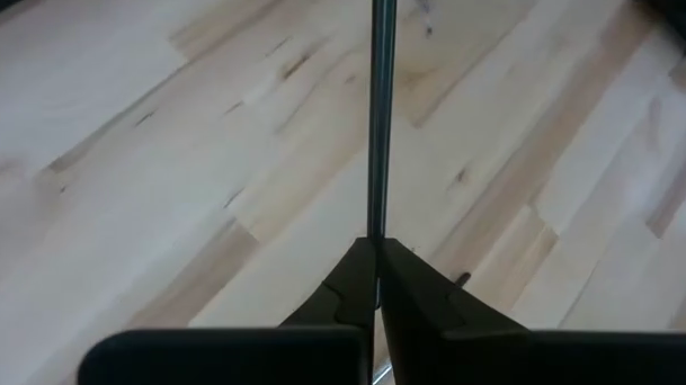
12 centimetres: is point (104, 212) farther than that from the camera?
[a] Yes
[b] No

[a]

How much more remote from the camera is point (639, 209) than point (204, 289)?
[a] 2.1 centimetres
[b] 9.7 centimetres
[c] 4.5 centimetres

[b]

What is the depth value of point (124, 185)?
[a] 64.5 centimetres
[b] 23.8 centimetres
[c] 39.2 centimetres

[b]

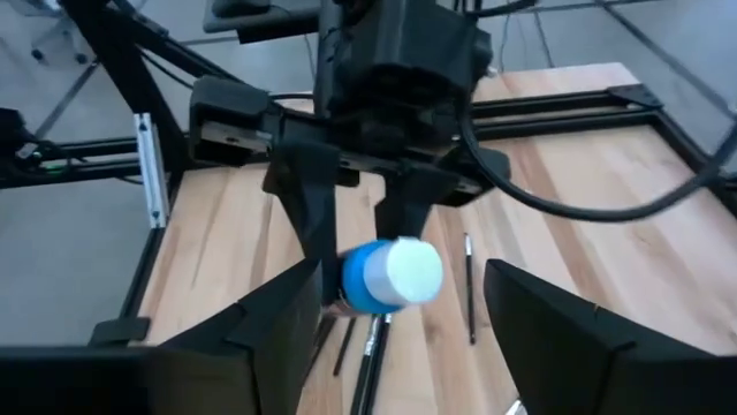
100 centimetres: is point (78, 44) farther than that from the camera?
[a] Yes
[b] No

[a]

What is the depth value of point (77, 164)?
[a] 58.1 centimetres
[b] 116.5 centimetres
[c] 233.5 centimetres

[a]

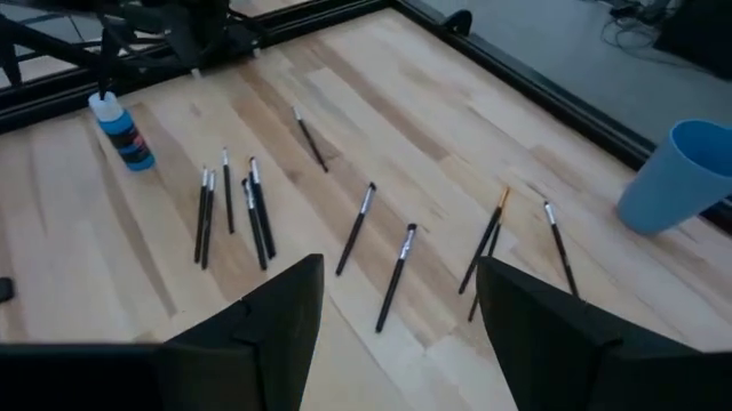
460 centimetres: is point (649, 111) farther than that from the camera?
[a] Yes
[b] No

[b]

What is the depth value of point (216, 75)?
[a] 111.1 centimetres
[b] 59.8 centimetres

[b]

